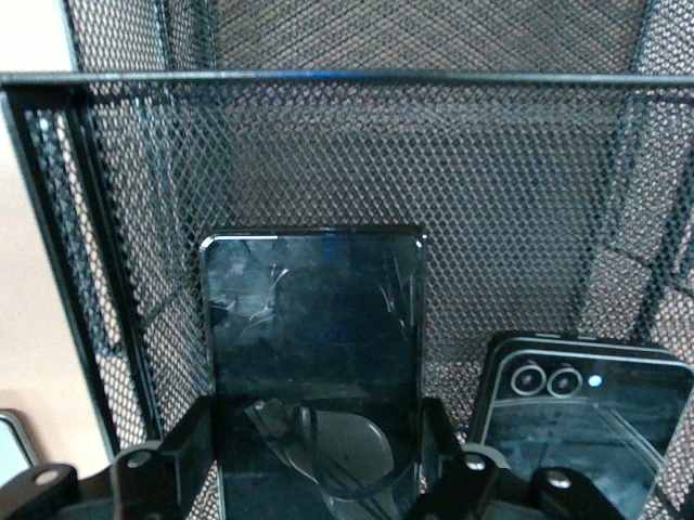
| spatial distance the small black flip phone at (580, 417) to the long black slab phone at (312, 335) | 10 cm |
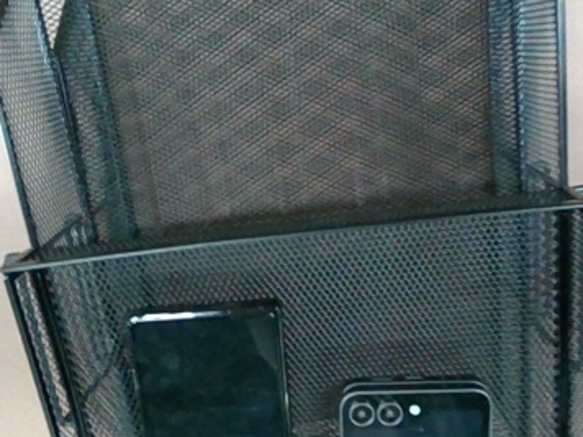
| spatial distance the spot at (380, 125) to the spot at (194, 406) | 20 cm |
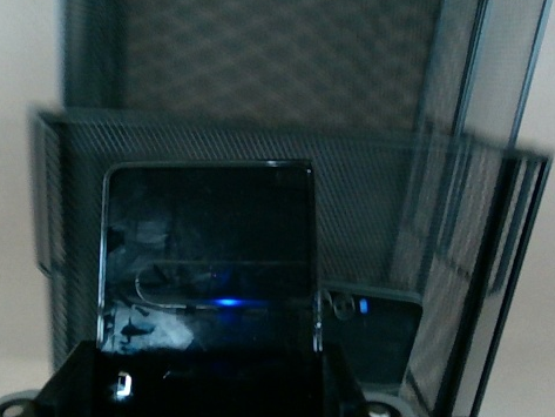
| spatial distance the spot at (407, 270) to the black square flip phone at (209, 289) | 28 cm |
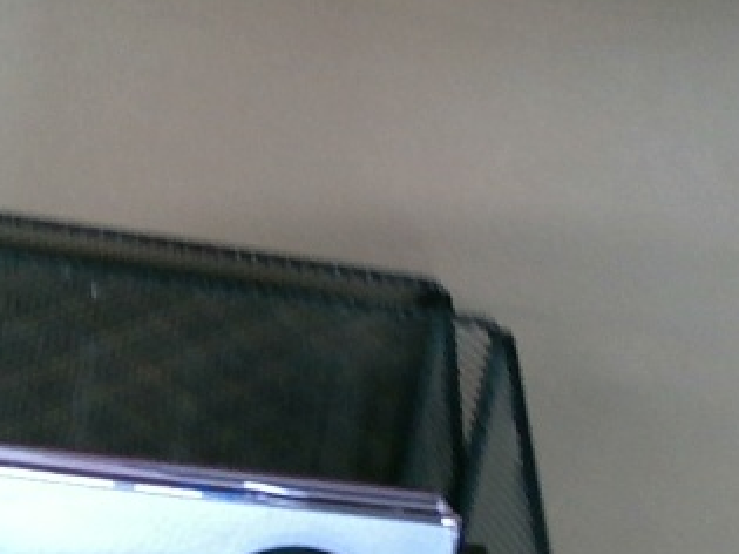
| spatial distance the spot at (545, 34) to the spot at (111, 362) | 20 cm |
